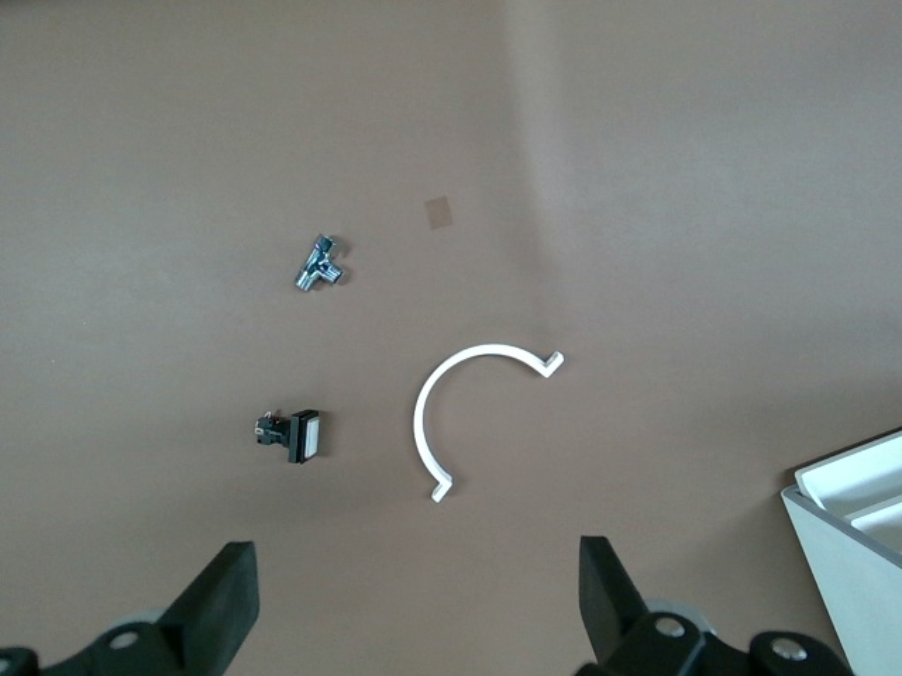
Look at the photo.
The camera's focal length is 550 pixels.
How far in front of the end effector tip, along its axis, is the white curved clip? No need to be exact.
=> 16 in
Relative to my fingertips, how far to the side is the white curved clip? No need to be exact.
=> 4 in to the right
